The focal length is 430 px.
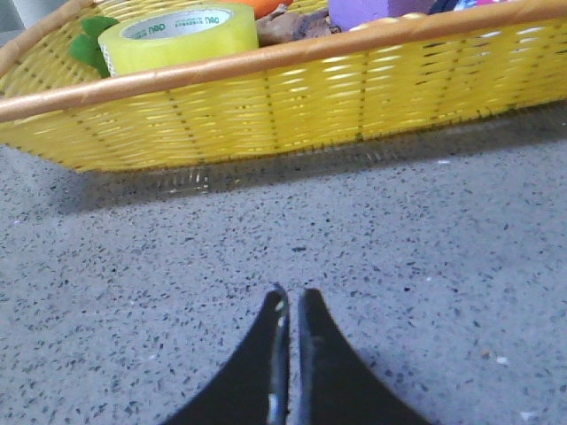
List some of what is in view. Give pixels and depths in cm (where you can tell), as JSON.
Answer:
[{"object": "yellow basket", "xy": [292, 106], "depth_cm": 21.6}, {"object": "purple block", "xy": [377, 8]}]

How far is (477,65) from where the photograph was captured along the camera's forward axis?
0.679ft

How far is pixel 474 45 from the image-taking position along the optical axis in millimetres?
194

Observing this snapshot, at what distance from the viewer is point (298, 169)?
0.808 ft

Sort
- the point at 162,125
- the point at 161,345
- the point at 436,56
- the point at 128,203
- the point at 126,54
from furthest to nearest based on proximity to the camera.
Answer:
the point at 126,54
the point at 128,203
the point at 162,125
the point at 436,56
the point at 161,345

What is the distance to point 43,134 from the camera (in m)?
0.215

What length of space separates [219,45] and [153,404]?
22.2 centimetres

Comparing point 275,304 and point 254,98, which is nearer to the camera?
point 275,304

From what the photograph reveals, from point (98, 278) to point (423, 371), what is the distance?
0.141 metres

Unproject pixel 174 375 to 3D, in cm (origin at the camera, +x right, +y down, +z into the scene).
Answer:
(-3.9, 6.0, 15.2)

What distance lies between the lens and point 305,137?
24.2 centimetres

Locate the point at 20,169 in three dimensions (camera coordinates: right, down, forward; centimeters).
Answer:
(-17.4, -2.2, 28.6)

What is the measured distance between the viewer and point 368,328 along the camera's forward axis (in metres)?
0.158

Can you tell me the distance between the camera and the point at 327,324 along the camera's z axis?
9.3 centimetres

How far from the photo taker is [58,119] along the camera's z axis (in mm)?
205

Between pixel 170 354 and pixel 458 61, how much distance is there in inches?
6.97

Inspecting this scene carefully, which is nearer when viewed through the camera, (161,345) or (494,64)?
(161,345)

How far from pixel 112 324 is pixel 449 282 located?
133 mm
